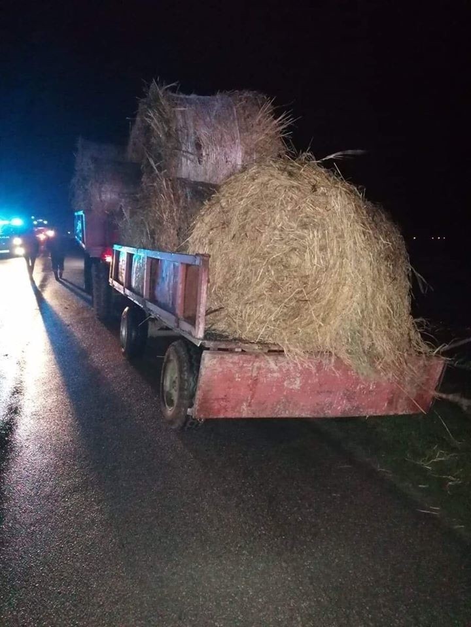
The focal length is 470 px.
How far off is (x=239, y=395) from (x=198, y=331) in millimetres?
659

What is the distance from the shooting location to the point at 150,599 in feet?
8.59

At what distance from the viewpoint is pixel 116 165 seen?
8969 mm

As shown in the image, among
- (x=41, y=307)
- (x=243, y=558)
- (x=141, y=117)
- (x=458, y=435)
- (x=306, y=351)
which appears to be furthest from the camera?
(x=41, y=307)

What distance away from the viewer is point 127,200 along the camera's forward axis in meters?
7.51

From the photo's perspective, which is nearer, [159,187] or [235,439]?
[235,439]

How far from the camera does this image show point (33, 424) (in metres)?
4.71

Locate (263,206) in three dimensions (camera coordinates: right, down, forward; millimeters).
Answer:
(253, -970, 4281)

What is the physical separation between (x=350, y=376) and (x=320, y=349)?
1.40ft

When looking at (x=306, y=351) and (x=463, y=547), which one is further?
(x=306, y=351)

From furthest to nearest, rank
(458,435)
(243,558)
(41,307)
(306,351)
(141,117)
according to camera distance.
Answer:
1. (41,307)
2. (141,117)
3. (458,435)
4. (306,351)
5. (243,558)

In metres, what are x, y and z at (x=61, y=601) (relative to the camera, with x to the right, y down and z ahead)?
(-0.95, 1.57, 2.57)

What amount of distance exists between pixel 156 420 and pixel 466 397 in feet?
13.6

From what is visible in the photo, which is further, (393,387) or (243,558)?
(393,387)

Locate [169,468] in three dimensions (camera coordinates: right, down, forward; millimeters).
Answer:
(-567, 1337, 4059)

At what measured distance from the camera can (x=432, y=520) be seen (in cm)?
357

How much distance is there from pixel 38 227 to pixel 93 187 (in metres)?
15.6

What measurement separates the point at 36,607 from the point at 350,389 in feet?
9.63

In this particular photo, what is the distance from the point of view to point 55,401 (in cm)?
538

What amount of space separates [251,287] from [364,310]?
1014mm

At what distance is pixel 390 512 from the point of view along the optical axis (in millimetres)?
3621

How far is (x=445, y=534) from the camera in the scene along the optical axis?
3398mm

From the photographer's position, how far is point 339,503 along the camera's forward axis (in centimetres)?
371
